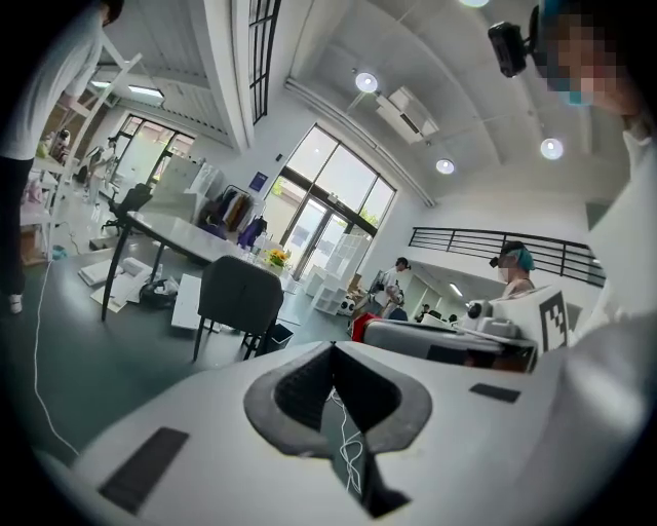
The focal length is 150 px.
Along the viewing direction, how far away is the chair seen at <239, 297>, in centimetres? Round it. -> 68 centimetres
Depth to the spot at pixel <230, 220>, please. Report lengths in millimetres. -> 2968 millimetres
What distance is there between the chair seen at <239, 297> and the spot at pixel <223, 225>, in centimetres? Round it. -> 316 centimetres
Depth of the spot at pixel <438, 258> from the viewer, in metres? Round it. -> 3.92 metres
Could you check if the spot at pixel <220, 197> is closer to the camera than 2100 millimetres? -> nope
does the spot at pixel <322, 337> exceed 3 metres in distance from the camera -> nope
